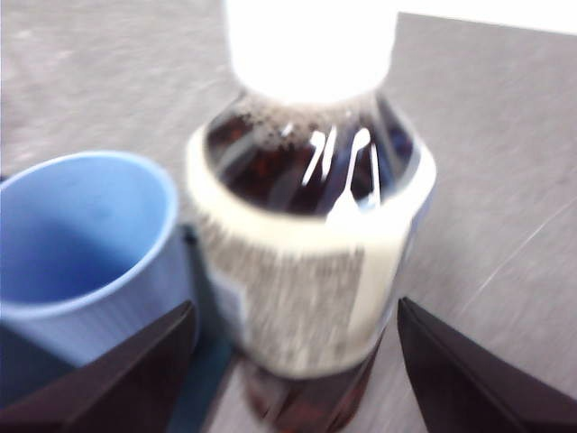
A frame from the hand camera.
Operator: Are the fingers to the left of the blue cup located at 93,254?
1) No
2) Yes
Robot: 1)
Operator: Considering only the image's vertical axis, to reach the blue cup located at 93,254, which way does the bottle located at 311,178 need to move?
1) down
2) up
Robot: 1)
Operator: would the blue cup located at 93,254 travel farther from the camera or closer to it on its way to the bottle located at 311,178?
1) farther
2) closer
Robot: 2)
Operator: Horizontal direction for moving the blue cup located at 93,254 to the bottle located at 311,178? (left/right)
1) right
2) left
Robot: 1)
